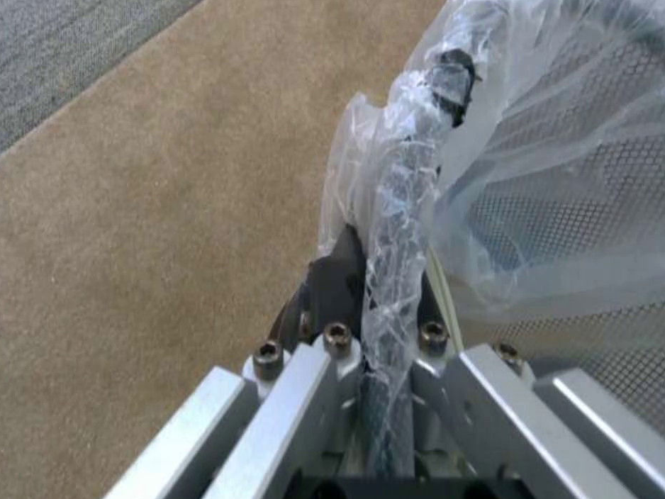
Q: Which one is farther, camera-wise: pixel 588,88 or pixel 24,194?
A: I think pixel 24,194.
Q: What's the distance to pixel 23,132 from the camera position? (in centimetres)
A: Looks like 44.7 cm.
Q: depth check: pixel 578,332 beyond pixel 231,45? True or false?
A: false
